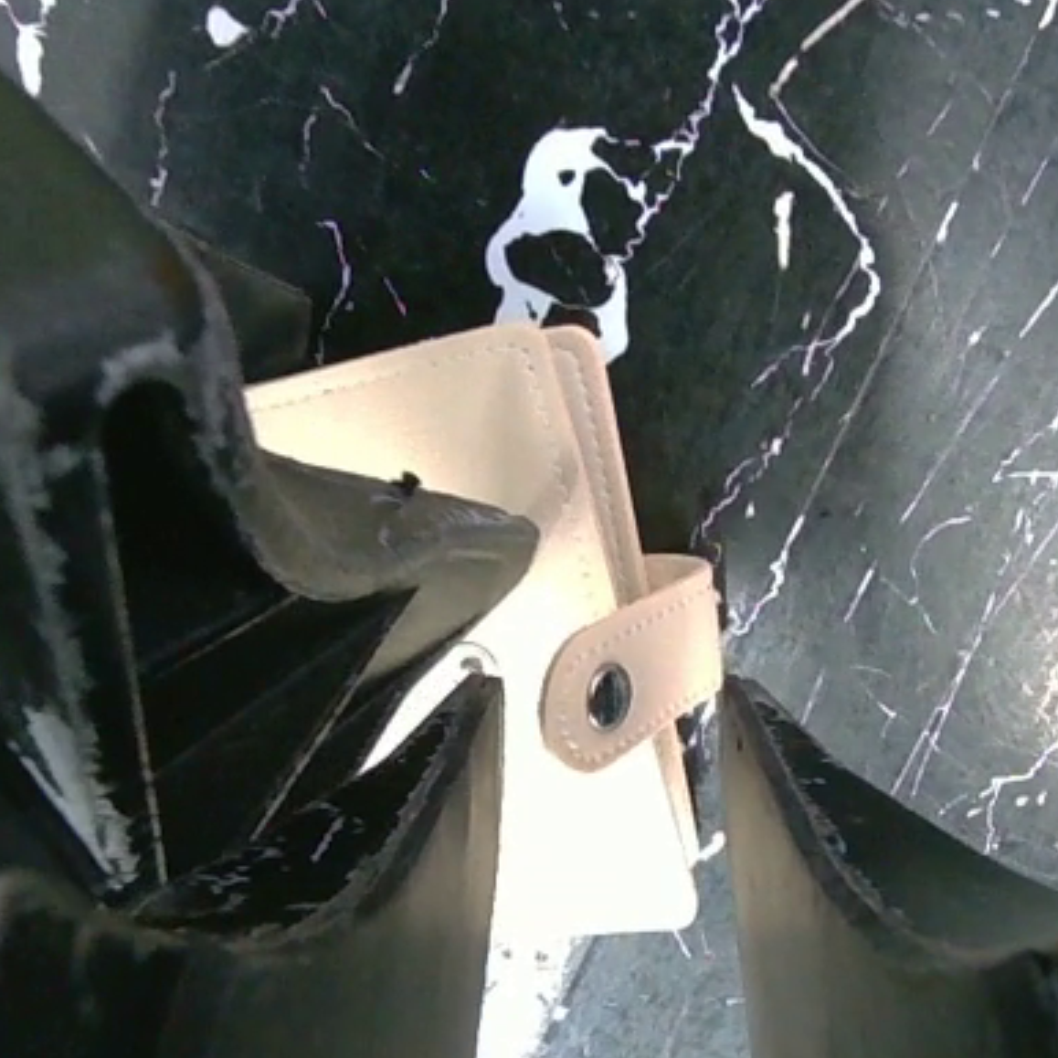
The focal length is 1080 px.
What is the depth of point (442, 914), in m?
0.09
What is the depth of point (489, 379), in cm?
15.7
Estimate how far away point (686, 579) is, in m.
0.17
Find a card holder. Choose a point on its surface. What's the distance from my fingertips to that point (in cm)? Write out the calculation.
Where the fingertips would meet: pixel (614, 711), depth: about 14.9 cm
Card holder: pixel (497, 415), depth: about 15.9 cm
Ahead = object depth - fingertip depth = 15.9 - 14.9 = 1.0 cm
Right of the fingertips: about -1.7 cm
Down from the fingertips: about -4.2 cm
Straight-line distance = sqrt(ahead^2 + right^2 + down^2) = sqrt(1.0^2 + (-1.7)^2 + (-4.2)^2) = 4.6 cm
